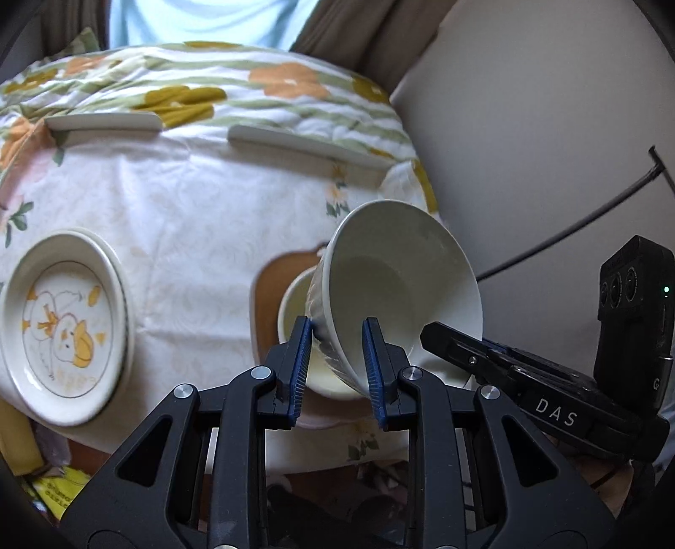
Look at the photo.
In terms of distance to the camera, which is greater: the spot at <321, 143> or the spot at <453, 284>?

the spot at <321, 143>

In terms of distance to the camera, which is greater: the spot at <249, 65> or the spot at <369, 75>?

the spot at <369, 75>

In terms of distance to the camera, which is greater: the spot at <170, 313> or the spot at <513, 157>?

the spot at <513, 157>

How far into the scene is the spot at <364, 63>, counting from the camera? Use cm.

about 109.2 centimetres

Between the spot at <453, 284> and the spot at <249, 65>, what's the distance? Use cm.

about 101.4 centimetres

